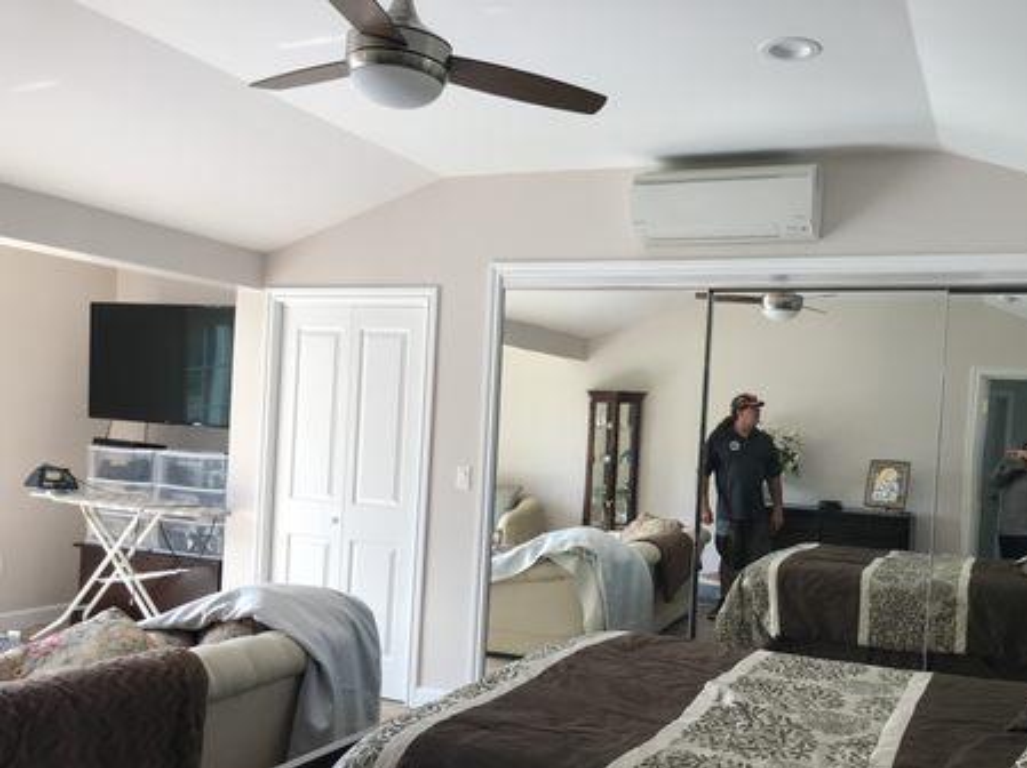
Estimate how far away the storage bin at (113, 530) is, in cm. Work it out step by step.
Opposite edges: (86, 526), (140, 530)
Real size ≈ 32.7 cm
Apparent size = √((140 − 86)² + (530 − 526)²) = 54 px
Focal length ≈ 980 px
Distance from the camera = focal length × real size / apparent size = 980 × 32.7 / 54 = 593.4 cm
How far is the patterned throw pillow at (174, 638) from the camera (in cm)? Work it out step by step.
Opposite edges: (148, 638), (198, 639)
Real size ≈ 16.7 cm
Apparent size = √((198 − 148)² + (639 − 638)²) = 50 px
Distance from the camera = focal length × real size / apparent size = 980 × 16.7 / 50 = 327.3 cm
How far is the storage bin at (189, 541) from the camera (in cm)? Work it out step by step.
Opposite edges: (155, 535), (223, 541)
Real size ≈ 40.4 cm
Apparent size = √((223 − 155)² + (541 − 535)²) = 68 px
Distance from the camera = focal length × real size / apparent size = 980 × 40.4 / 68 = 582.2 cm
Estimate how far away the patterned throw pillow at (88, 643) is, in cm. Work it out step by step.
Opposite edges: (17, 675), (157, 639)
Real size ≈ 41.4 cm
Apparent size = √((157 − 17)² + (675 − 639)²) = 145 px
Distance from the camera = focal length × real size / apparent size = 980 × 41.4 / 145 = 279.8 cm
